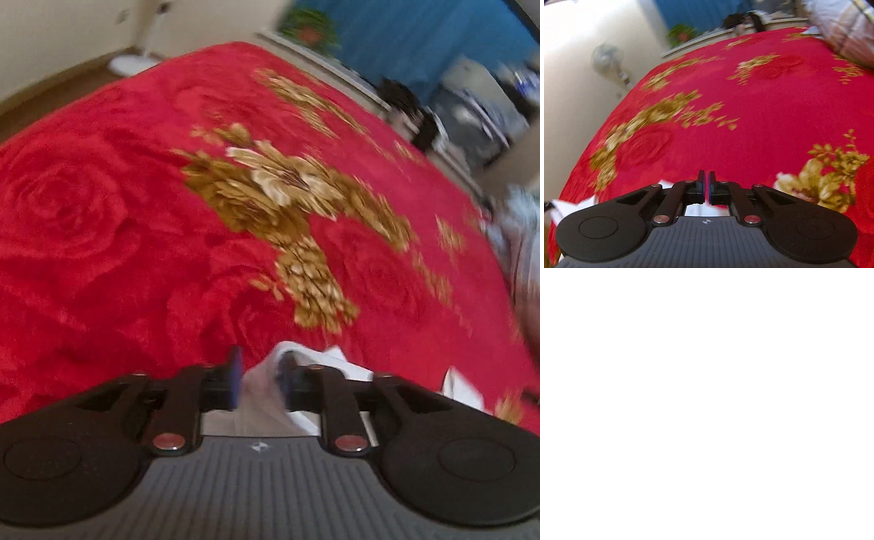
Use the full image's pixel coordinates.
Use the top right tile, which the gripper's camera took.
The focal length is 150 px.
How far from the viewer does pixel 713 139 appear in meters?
0.336

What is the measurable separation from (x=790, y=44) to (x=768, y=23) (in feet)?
3.577

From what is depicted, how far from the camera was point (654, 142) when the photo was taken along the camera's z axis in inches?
16.24

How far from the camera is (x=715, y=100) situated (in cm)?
46.3

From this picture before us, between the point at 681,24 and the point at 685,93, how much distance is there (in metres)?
1.923

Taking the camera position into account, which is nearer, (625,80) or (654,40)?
(654,40)

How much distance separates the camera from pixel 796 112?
0.304m

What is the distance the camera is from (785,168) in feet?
0.739

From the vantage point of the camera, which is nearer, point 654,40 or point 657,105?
point 657,105

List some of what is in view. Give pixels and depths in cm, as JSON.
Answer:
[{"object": "pedestal fan", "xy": [606, 57], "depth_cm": 141.4}, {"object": "potted plant", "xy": [682, 34], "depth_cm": 182.6}]

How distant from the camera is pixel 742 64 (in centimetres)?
62.0

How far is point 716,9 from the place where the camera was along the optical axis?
1.720 metres

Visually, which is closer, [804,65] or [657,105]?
[804,65]

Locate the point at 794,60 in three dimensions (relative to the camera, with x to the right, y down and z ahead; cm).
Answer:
(36.0, -31.9, 50.4)

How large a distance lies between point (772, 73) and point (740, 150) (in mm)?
355

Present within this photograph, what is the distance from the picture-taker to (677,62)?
1.142m

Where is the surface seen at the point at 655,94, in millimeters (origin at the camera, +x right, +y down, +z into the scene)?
(-254, -215, 724)

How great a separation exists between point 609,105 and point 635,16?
1251 millimetres
